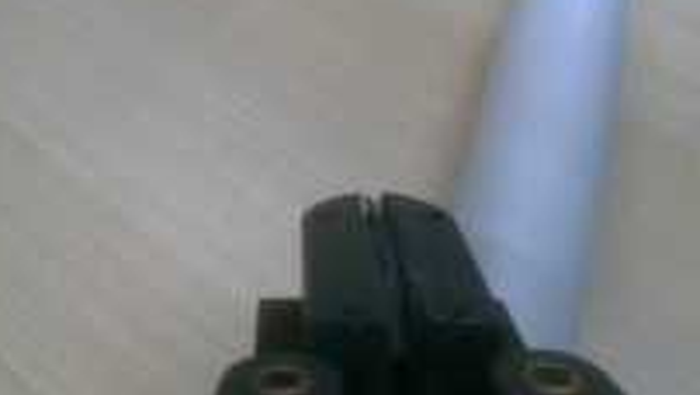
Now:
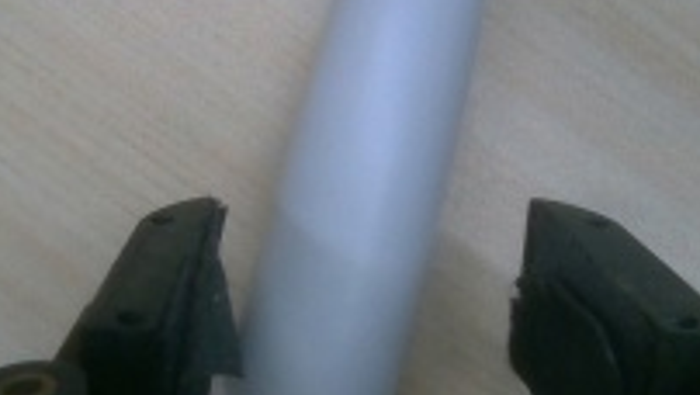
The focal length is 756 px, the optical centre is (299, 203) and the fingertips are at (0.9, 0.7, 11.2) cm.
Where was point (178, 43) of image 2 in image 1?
[385, 35]
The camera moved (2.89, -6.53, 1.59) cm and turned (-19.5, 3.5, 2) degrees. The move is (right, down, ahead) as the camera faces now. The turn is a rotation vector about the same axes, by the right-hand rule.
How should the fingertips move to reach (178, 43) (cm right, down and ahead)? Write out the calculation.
In image 1: (385, 35)
Lens distortion: small
Corrected for the turn = (385, 35) rotated by (19.5, -3.5, -2) degrees = (336, -271)
Parallax in y = -271 - 43 = -314 px
Pixels from centre = -271 - 203 = -474 px
Depth = (focal length * move down - pixels from centre * move ahead) / parallax = (756 * (-6.53) - (-474) * 1.59) / (-314) = (-4936.68 - (-753.66)) / (-314) = -4183.02 / (-314) = 13.3 cm
Right of the camera = (x - centre x) * depth / focal length = (178 - 299) * 13.3 / 756 = -2.1 cm
Down from the camera = (y - centre y) * depth / focal length = (43 - 203) * 13.3 / 756 = -2.8 cm
Offset = (right, down, depth) - fingertips = (-2.1, -2.8, 13.3) - (0.9, 0.7, 11.2) = (-3.0, -3.5, 2.1) cm
Is that point where the fingertips would close? no
